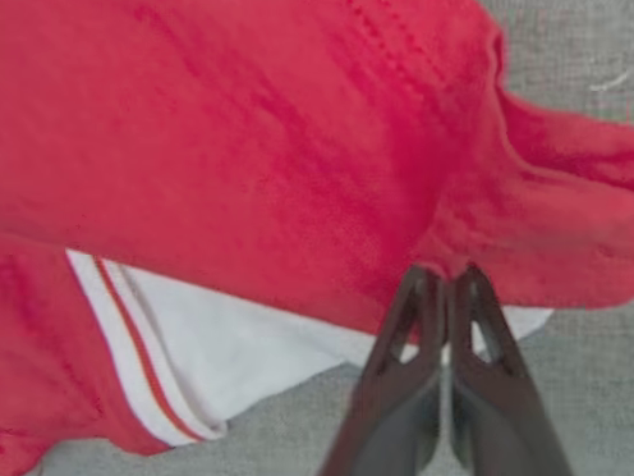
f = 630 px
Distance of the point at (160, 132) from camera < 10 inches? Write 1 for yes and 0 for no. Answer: 1
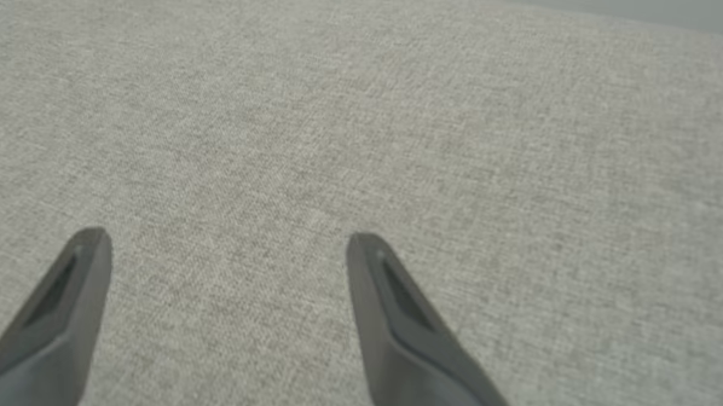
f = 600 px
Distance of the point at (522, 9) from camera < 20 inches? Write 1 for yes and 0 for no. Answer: 1
